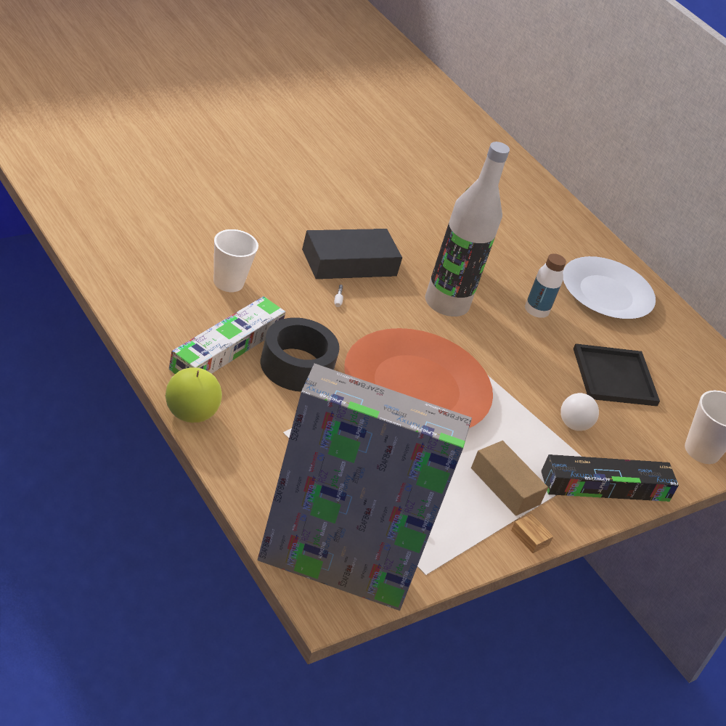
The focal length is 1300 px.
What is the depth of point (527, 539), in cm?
175.2
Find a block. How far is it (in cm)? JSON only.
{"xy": [532, 533], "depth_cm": 175.3}
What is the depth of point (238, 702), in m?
2.232
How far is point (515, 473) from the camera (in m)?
1.801
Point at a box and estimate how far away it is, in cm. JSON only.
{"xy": [609, 478], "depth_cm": 183.8}
